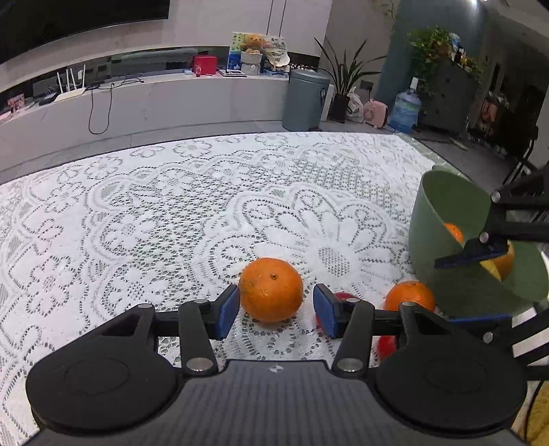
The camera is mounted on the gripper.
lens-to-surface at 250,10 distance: 125.2 centimeters.
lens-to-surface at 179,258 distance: 21.4 centimeters.
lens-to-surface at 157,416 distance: 3.8 centimeters.
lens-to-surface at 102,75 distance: 110.2 centimeters.
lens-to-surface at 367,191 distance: 34.8 centimeters.
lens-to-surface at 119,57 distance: 112.0 centimeters.
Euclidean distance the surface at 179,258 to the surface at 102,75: 165.7 centimeters.
